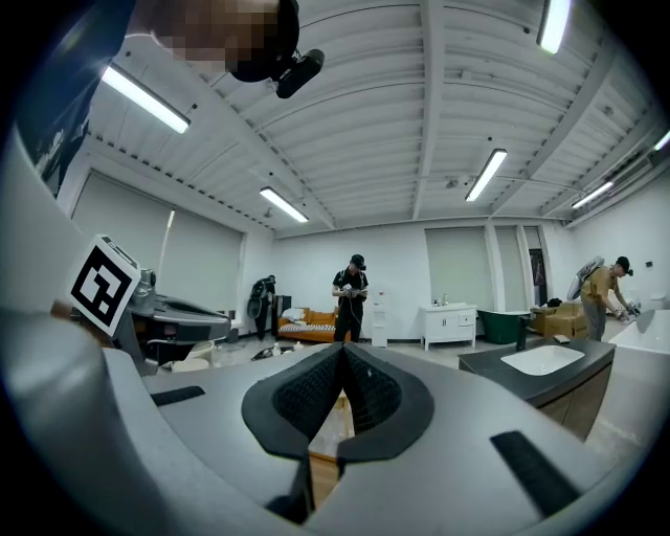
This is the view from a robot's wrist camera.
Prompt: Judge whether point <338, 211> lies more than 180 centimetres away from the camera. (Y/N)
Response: Y.

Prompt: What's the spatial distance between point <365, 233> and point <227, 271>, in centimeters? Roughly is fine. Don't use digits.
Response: Three hundred thirty-one centimetres.

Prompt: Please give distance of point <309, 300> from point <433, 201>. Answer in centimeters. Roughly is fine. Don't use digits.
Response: Three hundred fifty-two centimetres.

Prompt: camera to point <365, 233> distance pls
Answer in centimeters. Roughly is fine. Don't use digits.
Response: Three hundred sixty-three centimetres.

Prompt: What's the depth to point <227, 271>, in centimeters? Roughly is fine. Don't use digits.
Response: Three hundred thirteen centimetres.

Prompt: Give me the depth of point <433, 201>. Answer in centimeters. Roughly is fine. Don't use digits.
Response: Two hundred seventy-three centimetres.

